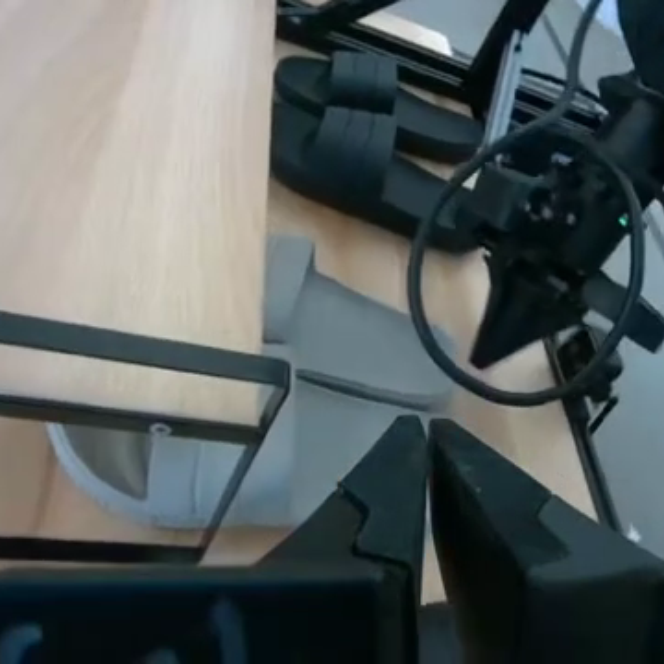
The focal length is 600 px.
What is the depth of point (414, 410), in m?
0.434
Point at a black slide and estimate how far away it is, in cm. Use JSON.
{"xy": [353, 82], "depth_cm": 56.8}
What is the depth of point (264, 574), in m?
0.035
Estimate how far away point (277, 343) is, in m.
0.383
